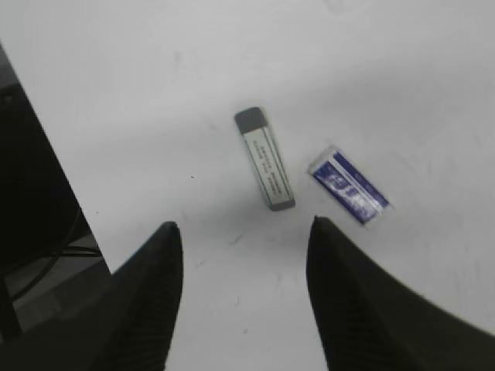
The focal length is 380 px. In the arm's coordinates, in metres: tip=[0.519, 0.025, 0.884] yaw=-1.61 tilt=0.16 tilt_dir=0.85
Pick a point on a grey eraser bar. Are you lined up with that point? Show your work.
Grey eraser bar: pixel (264, 158)
Going straight down, the gripper lands at: (264, 160)
Offset right in the picture ~ 0.001 m
Offset up in the picture ~ 0.001 m
Picture right, in the arm's axes = (cos(yaw), sin(yaw)) = (cos(-1.61), sin(-1.61)) = (-0.039, -0.999)
Picture up, in the arm's axes = (-sin(yaw), cos(yaw)) = (0.999, -0.039)
Move = offset right * picture right + offset up * picture up = 0.001 * (-0.039, -0.999) + 0.001 * (0.999, -0.039) = (0.001, -0.001) m
Goal = tip + move = (0.519, 0.025) + (0.001, -0.001) = (0.520, 0.024) m
Length of the move = sqrt(0.001**2 + (-0.001)**2) = 0.001 m
Lined up (within 0.02 m)? 0.001 < 0.02, so yes
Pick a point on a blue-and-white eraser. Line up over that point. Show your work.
Blue-and-white eraser: pixel (349, 186)
Going straight down, the gripper lands at: (264, 160)
Offset right in the picture ~ 0.049 m
Offset up in the picture ~ -0.013 m
Picture right, in the arm's axes = (cos(yaw), sin(yaw)) = (cos(-1.61), sin(-1.61)) = (-0.039, -0.999)
Picture up, in the arm's axes = (-sin(yaw), cos(yaw)) = (0.999, -0.039)
Move = offset right * picture right + offset up * picture up = 0.049 * (-0.039, -0.999) + (-0.013) * (0.999, -0.039) = (-0.015, -0.048) m
Goal = tip + move = (0.519, 0.025) + (-0.015, -0.048) = (0.504, -0.023) m
Length of the move = sqrt((-0.015)**2 + (-0.048)**2) = 0.050 m
Lined up to begin with (within 0.02 m)? 0.050 >= 0.02, so no
